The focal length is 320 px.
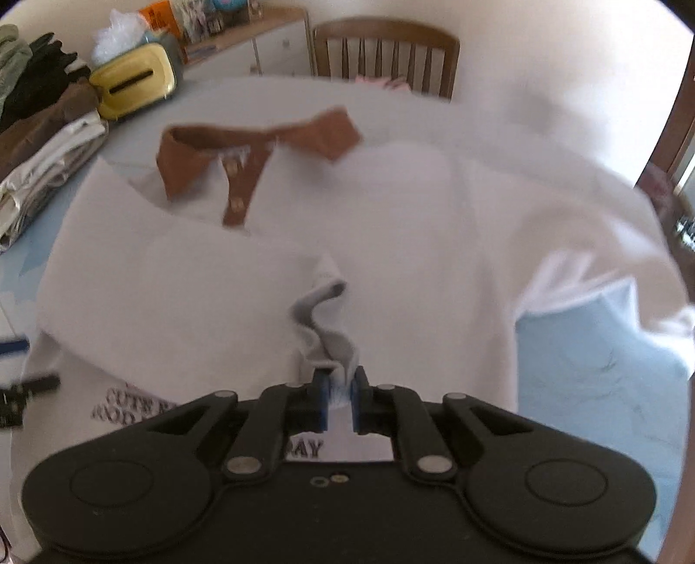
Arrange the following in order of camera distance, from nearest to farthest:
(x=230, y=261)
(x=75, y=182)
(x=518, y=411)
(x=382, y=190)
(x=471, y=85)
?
1. (x=518, y=411)
2. (x=230, y=261)
3. (x=382, y=190)
4. (x=75, y=182)
5. (x=471, y=85)

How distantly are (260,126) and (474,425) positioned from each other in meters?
0.424

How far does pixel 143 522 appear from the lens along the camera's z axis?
0.114 ft

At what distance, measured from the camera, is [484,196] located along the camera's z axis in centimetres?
28.3

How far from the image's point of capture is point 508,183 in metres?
0.293

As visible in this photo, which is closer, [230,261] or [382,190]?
[230,261]

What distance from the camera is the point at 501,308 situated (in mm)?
221

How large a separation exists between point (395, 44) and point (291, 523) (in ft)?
3.500

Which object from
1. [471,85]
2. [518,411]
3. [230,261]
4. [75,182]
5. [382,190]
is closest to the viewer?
[518,411]

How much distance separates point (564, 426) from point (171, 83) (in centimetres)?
74.2

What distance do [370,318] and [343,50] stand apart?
0.966 meters

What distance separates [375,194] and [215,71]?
71.2 cm

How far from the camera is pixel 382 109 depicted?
0.380 meters

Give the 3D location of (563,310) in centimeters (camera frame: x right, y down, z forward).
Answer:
(17.8, 1.2, 21.5)

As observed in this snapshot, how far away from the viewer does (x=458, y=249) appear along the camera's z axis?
0.251 meters

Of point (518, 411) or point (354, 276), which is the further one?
point (354, 276)

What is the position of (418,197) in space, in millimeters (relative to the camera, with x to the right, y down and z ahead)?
(71, -91, 284)

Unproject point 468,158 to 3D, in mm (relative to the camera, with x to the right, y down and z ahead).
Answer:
(141, -151, 315)

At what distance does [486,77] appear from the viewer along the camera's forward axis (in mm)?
789

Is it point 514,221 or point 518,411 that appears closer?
point 518,411

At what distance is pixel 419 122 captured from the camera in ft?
1.177

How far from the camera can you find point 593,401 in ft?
0.575

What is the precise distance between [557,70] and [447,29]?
366 millimetres
